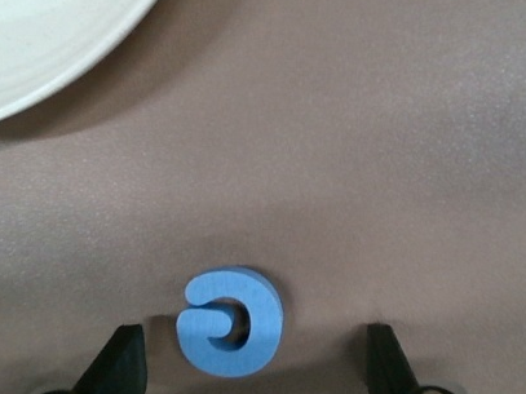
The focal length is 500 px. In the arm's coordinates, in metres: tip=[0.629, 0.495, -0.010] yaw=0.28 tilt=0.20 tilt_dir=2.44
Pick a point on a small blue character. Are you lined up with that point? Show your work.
Small blue character: at (204, 326)
Going straight down, the gripper lands at: (254, 342)
Gap right in the image ≈ -0.012 m
Gap up in the image ≈ 0.010 m
Image right, in the arm's axes = (cos(yaw), sin(yaw)) = (cos(0.28), sin(0.28)) = (0.961, 0.276)
Image up, in the arm's axes = (-sin(yaw), cos(yaw)) = (-0.276, 0.961)
Move = gap right * image right + gap up * image up = -0.012 * (0.961, 0.276) + 0.010 * (-0.276, 0.961) = (-0.014, 0.006) m
Goal = tip + move = (0.629, 0.495) + (-0.014, 0.006) = (0.615, 0.501) m
Length of the move = sqrt((-0.014)^2 + 0.006^2) = 0.015 m
Lined up (within 0.02 m)? 0.015 < 0.02, so yes
